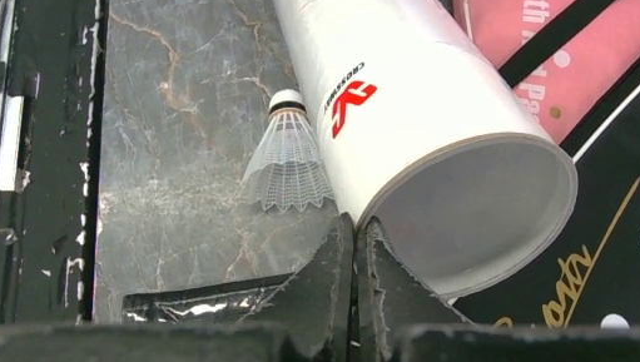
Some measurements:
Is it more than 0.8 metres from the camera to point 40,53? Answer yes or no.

no

